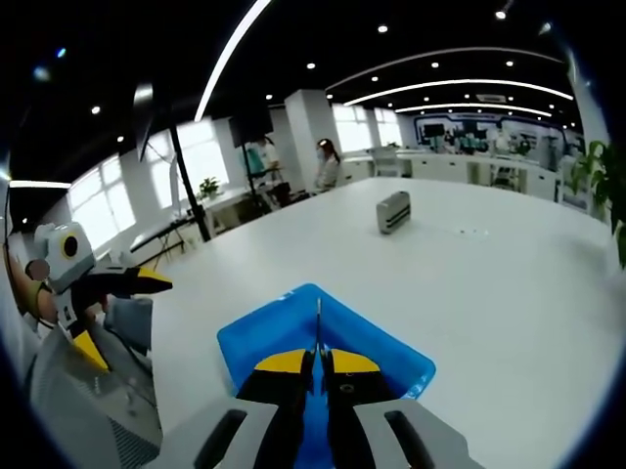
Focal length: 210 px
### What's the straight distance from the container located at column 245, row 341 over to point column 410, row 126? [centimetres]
760.6 centimetres.

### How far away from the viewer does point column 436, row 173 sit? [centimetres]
213.2 centimetres.

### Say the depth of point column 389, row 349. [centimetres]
14.1 centimetres.

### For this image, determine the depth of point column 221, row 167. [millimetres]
3845 millimetres.

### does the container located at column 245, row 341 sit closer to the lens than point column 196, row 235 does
Yes.

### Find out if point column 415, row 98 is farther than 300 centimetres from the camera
Yes.

